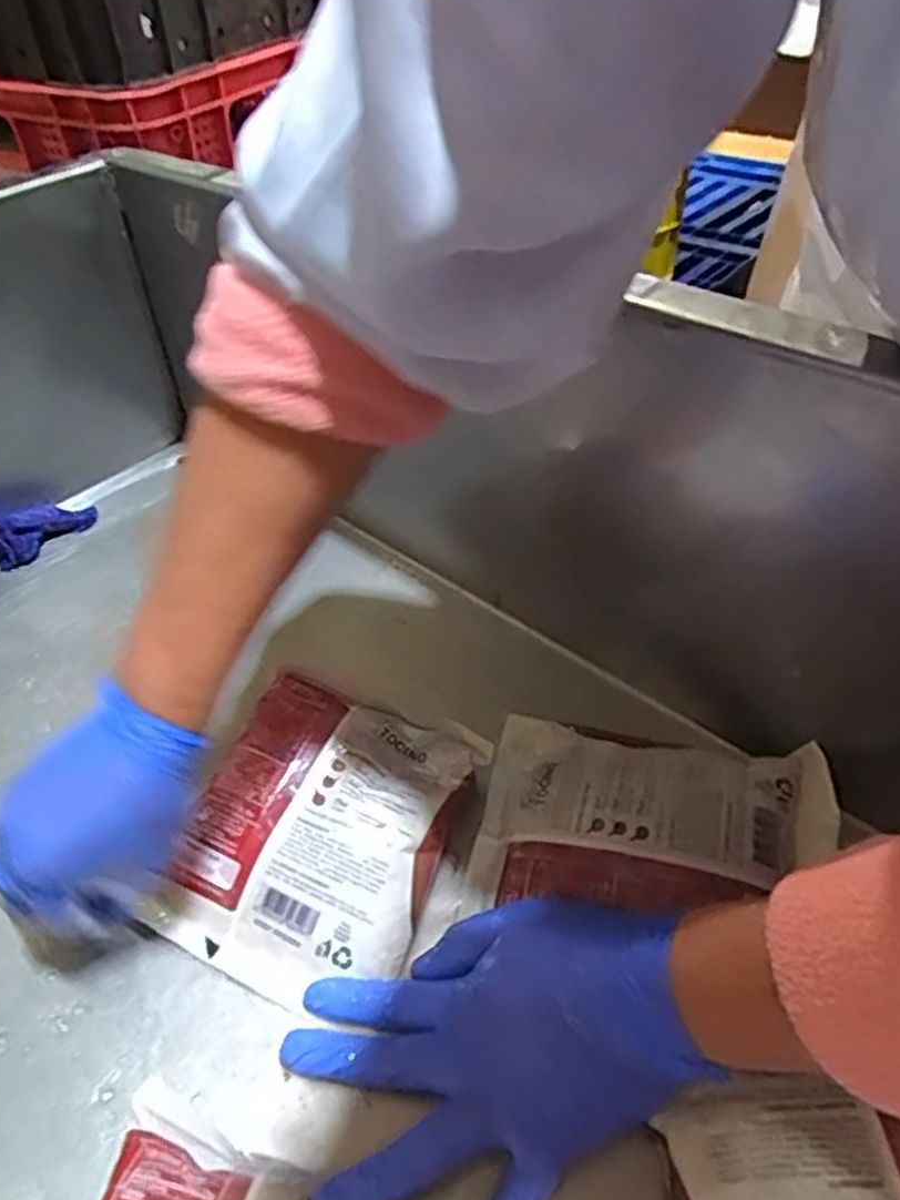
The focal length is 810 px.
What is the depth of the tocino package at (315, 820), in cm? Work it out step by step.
Endpoints: (388, 712), (246, 988)
Real size ≈ 16.2 cm
Size in the image = √((388 - 246)² + (988 - 712)²) = 310 px
Depth = focal length · real size / size in the image = 810 · 16.2 / 310 = 42.3 cm
